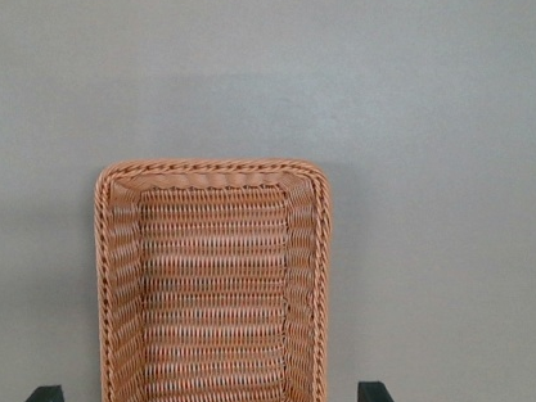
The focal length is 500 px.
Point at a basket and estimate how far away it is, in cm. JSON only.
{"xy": [211, 247], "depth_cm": 57.6}
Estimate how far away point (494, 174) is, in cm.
58.1
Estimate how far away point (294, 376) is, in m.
0.59
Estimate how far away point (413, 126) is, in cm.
57.2
